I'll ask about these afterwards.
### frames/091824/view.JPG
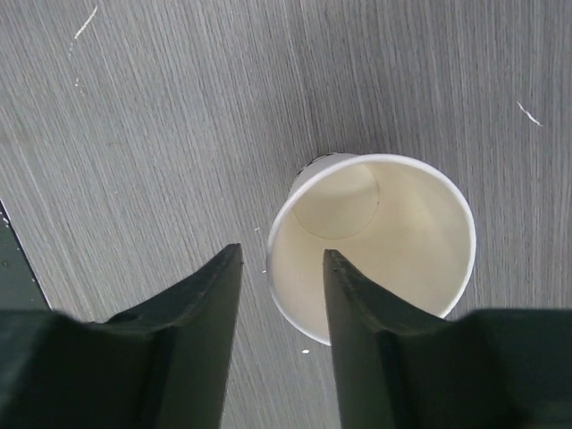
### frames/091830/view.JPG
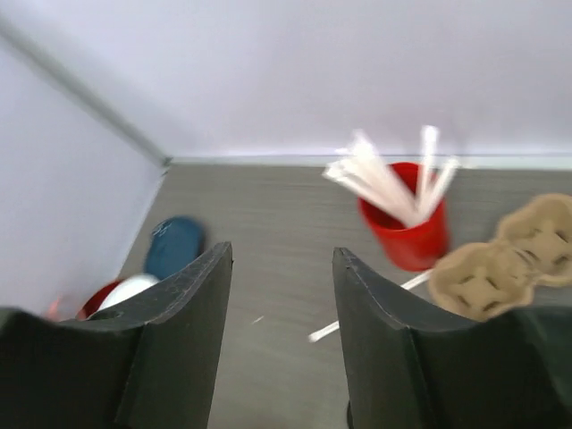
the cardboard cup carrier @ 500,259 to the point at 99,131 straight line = 878 millimetres
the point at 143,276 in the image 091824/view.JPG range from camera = 266 millimetres
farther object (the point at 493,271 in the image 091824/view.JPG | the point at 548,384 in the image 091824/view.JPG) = the point at 493,271 in the image 091824/view.JPG
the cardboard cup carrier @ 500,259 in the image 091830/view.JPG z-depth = 447 millimetres
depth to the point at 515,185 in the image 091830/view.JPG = 542 millimetres
